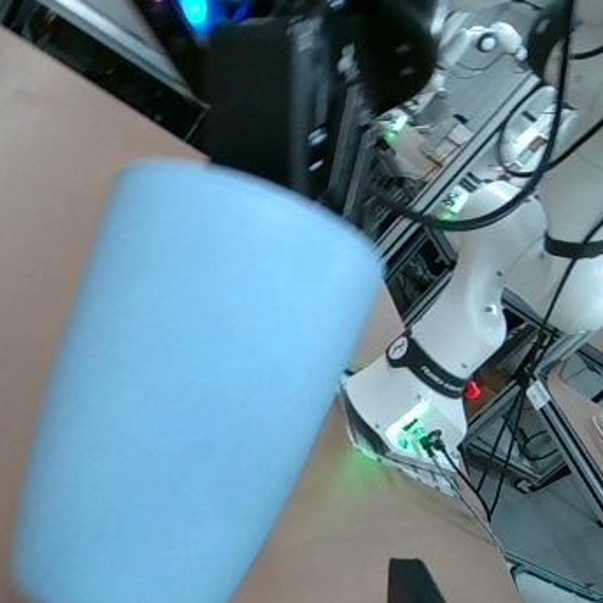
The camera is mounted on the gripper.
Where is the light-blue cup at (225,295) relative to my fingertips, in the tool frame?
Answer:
Right by 0.008 metres, up by 0.065 metres and forward by 0.030 metres.
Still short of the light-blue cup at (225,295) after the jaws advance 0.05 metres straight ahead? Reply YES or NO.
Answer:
NO.
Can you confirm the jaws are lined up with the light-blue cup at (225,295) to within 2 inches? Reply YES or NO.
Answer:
NO.
